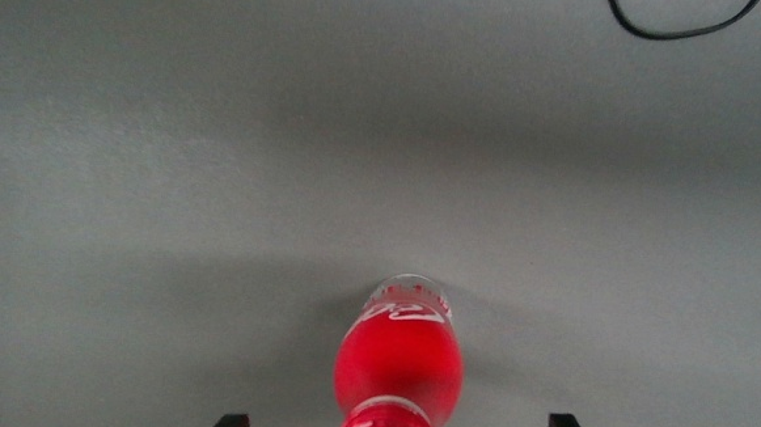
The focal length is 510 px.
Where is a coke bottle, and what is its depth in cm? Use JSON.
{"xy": [400, 362], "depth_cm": 16.5}
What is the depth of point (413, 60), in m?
0.290
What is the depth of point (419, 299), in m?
0.226
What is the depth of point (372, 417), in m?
0.125
